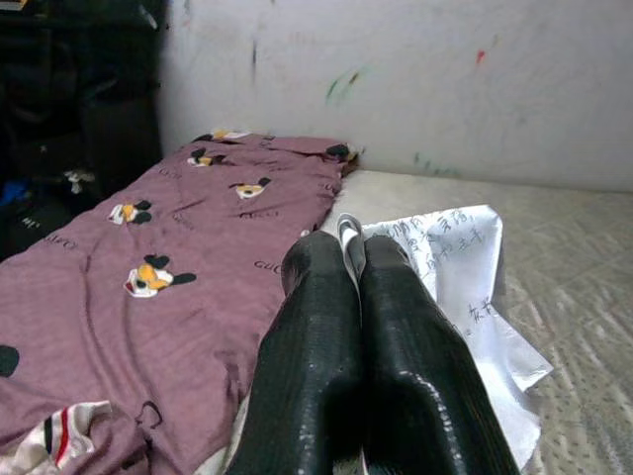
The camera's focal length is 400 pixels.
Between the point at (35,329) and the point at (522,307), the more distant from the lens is the point at (522,307).
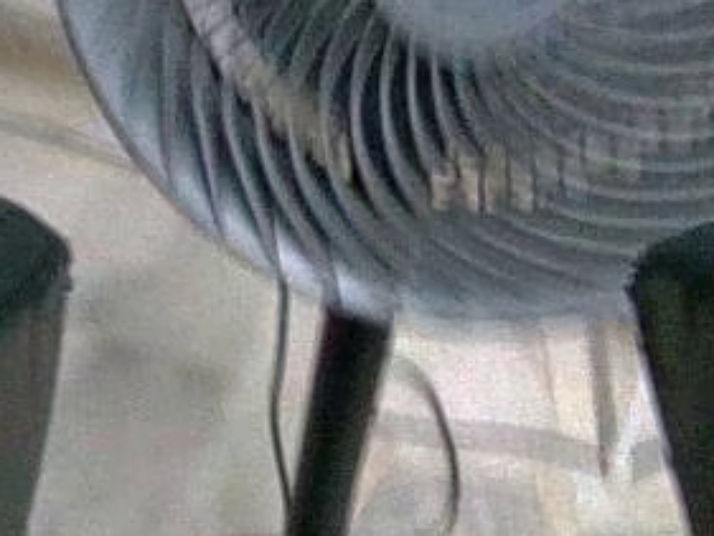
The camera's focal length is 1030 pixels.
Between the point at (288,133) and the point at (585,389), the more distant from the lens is the point at (585,389).
